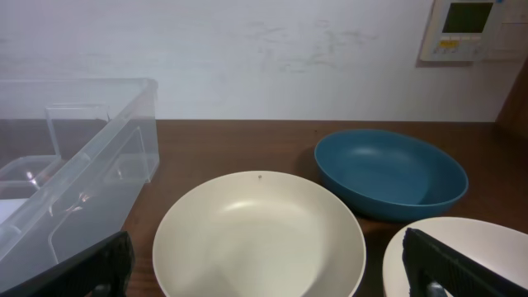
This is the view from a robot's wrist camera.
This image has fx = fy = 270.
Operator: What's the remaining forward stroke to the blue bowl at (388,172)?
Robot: Roughly 314 millimeters.
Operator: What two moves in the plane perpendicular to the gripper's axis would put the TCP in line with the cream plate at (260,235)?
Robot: Left: 3 millimeters; down: 159 millimeters.
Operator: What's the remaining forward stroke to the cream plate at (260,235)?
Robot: Roughly 177 millimeters.
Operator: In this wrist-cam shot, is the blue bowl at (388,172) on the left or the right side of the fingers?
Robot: Right.
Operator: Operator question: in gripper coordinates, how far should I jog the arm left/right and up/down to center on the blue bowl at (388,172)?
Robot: Right: 207 millimeters; down: 150 millimeters.
